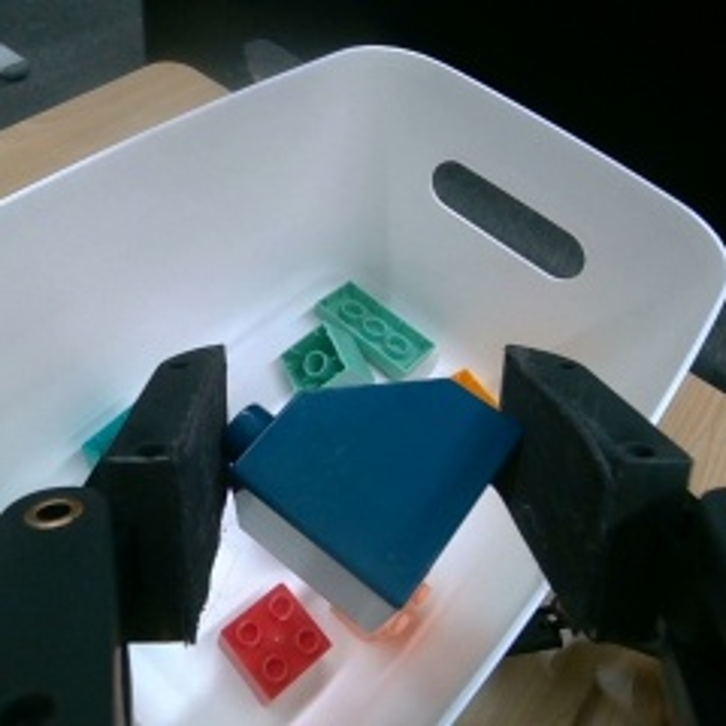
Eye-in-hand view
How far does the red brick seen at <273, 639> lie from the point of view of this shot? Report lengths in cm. About 25.1 cm.
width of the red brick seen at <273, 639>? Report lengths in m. About 0.033 m.
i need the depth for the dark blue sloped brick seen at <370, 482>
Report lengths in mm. About 88 mm.
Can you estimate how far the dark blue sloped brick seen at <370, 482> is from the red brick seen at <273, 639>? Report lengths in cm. About 18.7 cm.
